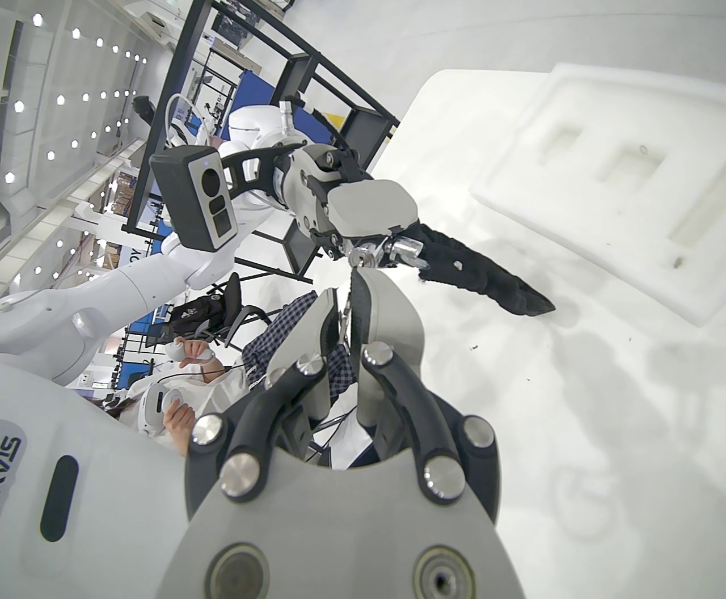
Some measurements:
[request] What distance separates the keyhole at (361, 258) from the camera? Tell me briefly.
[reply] I'd estimate 16.8 cm.
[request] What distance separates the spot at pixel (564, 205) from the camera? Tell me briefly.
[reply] Depth: 31.3 cm.
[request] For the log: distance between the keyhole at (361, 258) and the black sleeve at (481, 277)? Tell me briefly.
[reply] Looks like 8.1 cm.
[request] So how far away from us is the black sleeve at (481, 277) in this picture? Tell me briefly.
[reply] Looks like 17.7 cm.
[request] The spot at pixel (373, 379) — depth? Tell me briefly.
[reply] Estimated at 8.2 cm.
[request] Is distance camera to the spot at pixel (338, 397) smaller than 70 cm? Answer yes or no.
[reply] no
